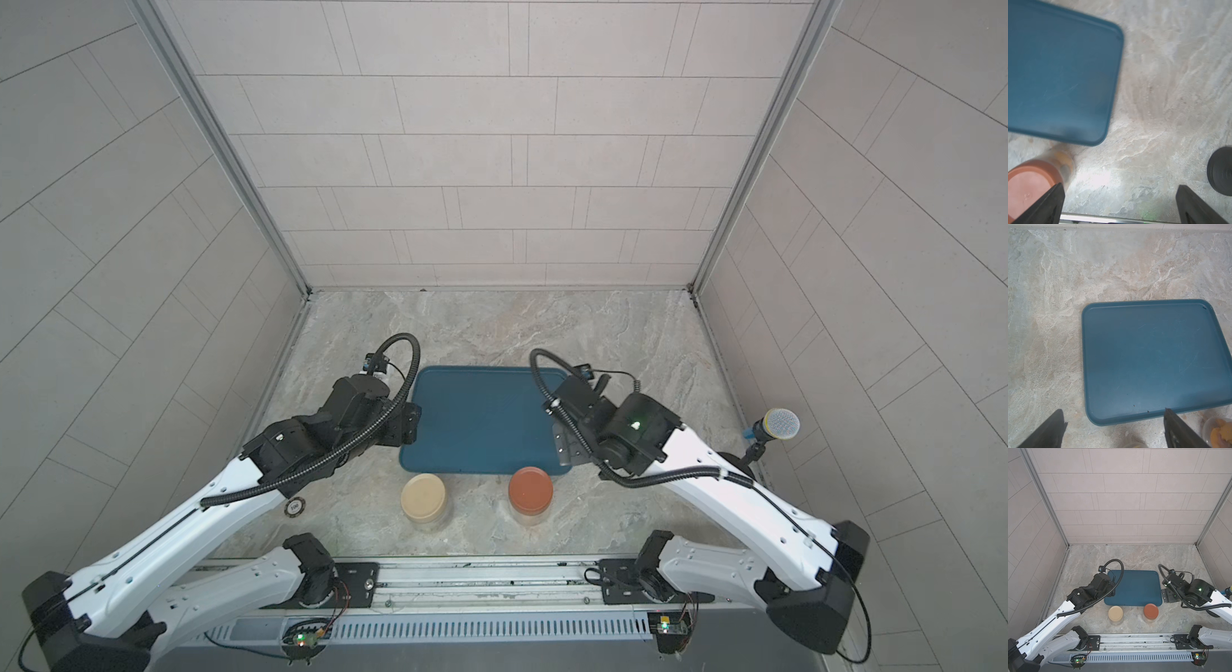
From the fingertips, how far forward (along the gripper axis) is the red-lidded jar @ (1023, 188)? The red-lidded jar @ (1023, 188) is 4.8 cm ahead.
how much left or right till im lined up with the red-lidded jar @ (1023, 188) Close to 12.9 cm to the left.
